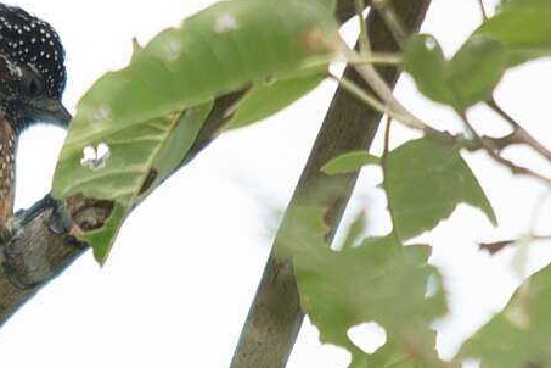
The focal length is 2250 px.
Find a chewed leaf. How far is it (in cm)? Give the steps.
Pixel: (186, 96)
Endpoints: (52, 191), (315, 4)
Span in the image = √((315 - 52)² + (191 - 4)²) = 323 px
Real span ≈ 6.7 cm
Depth = focal length · real span / span in the image = 2250 · 6.7 / 323 = 46.7 cm
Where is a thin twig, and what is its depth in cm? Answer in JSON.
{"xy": [540, 237], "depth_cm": 45.2}
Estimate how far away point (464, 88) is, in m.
0.44
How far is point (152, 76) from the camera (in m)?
0.46
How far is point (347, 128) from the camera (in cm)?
62.5
